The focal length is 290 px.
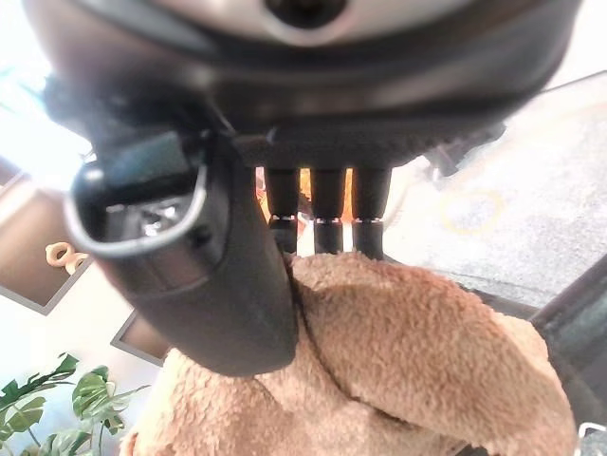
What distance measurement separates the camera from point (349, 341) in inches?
3.07

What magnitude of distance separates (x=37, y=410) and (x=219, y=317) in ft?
4.674

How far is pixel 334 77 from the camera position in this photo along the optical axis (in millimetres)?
49

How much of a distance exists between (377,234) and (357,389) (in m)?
0.066

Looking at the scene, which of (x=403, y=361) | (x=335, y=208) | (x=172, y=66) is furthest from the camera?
(x=335, y=208)

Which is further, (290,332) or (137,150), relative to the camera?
(290,332)

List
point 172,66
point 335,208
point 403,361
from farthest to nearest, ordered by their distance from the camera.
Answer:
point 335,208 > point 403,361 > point 172,66

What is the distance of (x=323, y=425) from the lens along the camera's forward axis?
8.2cm

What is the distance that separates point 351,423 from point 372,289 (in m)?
0.037

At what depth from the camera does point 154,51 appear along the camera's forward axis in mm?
44

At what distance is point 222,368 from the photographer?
78 mm

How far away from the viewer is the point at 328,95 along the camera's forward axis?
51 millimetres

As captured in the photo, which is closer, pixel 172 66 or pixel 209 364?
pixel 172 66

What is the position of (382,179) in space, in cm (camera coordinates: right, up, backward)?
(2.9, 2.1, -10.5)

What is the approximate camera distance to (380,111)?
55mm

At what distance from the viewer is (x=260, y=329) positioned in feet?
0.239

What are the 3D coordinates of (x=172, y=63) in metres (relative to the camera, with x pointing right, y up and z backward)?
(-0.021, 0.027, -0.045)

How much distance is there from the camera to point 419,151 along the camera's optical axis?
6.6 centimetres

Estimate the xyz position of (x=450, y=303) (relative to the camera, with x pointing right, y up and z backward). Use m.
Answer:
(0.041, -0.018, -0.080)

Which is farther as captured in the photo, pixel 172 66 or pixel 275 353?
pixel 275 353

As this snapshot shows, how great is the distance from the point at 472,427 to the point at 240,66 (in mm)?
97

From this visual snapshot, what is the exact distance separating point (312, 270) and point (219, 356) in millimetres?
34

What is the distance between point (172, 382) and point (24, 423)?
137.7 centimetres
